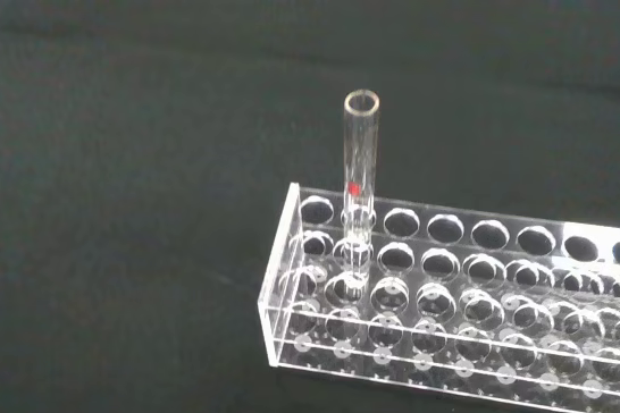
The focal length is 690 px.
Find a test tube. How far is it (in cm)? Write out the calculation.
Location: (361, 102)
Opposite edges: (344, 186), (374, 186)
Apparent size = 374 − 344 = 30 px
Physical size ≈ 1.5 cm
Distance = focal length × physical size ÷ apparent size = 690 × 1.5 ÷ 30 = 34.5 cm
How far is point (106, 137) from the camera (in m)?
0.508
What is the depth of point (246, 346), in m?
0.415
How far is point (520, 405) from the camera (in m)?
0.393
